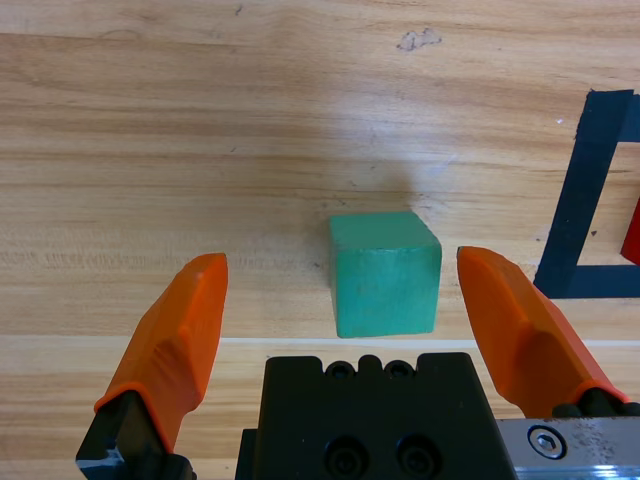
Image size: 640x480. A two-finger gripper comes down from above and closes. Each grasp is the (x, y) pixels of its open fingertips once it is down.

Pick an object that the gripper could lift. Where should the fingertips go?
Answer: [[306, 253], [441, 227]]

